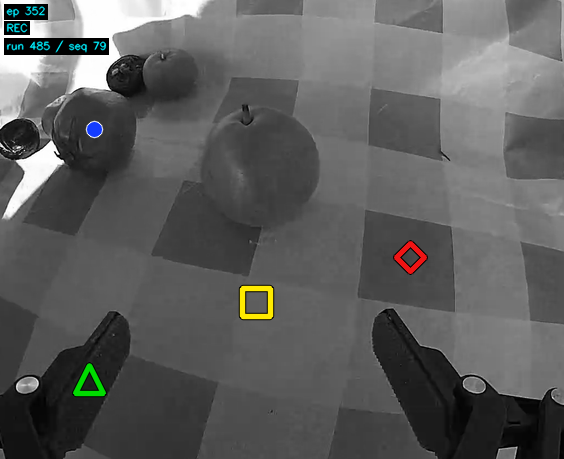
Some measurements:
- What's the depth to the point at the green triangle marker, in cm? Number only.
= 7.4
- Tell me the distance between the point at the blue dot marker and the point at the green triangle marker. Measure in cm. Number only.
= 15.2
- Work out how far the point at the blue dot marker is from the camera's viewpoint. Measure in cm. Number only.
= 17.1
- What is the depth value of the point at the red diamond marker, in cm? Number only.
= 18.0
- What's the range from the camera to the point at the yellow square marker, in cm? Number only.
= 16.6
